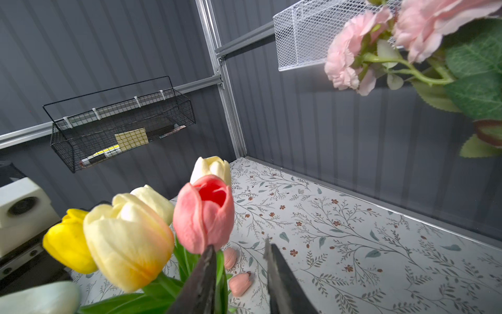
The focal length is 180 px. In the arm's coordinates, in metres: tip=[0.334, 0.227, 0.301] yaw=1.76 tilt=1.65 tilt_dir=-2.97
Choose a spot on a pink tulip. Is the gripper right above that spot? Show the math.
Pink tulip: pixel (203, 218)
Going straight down, the gripper lands: below the image
Offset right in the image ≈ -0.015 m
Offset up in the image ≈ 0.001 m
Image right, in the arm's axes = (cos(yaw), sin(yaw)) = (cos(1.76), sin(1.76)) = (-0.188, 0.982)
Image up, in the arm's axes = (-sin(yaw), cos(yaw)) = (-0.982, -0.188)
Move = offset right * image right + offset up * image up = -0.015 * (-0.188, 0.982) + 0.001 * (-0.982, -0.188) = (0.002, -0.015) m
New position = tip + move = (0.334, 0.227) + (0.002, -0.015) = (0.336, 0.212) m
Distance to move = sqrt(0.002^2 + (-0.015)^2) = 0.015 m
Lined up (within 0.02 m)? 0.015 < 0.02, so yes
